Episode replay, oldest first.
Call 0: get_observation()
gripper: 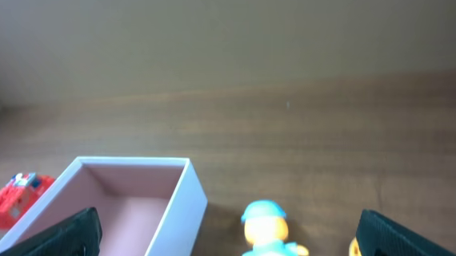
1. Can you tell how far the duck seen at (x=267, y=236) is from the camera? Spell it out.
Eleven inches
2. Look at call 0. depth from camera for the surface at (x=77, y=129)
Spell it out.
Twenty-six inches
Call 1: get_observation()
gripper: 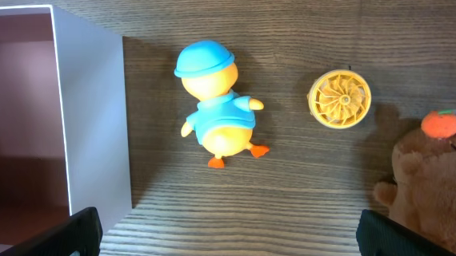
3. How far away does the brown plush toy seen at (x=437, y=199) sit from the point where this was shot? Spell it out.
Seven inches
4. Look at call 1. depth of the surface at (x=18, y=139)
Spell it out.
Twelve inches
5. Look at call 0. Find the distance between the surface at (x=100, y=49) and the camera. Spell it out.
Twenty-six inches
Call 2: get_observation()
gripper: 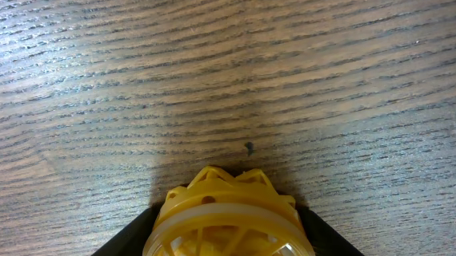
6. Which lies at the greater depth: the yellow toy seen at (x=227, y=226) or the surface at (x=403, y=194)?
The surface at (x=403, y=194)
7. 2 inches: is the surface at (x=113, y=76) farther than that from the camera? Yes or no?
Yes
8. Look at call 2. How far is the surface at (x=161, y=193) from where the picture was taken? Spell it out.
Four inches
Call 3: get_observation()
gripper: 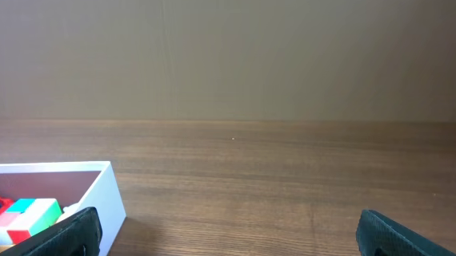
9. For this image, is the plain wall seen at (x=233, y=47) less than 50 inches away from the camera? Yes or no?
Yes
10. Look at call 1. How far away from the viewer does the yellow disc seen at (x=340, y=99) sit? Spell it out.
Eight inches
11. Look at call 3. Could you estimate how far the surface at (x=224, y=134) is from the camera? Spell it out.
Twenty-three inches
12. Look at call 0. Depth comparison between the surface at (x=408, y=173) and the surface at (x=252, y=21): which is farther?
The surface at (x=252, y=21)
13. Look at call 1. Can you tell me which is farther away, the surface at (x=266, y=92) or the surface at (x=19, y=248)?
The surface at (x=266, y=92)
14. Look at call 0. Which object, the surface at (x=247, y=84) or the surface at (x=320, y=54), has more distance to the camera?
The surface at (x=247, y=84)
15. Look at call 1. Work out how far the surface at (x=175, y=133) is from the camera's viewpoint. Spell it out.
Eleven inches
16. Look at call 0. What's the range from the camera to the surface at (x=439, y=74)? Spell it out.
Twenty inches
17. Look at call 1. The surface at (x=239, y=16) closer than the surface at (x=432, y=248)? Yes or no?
No
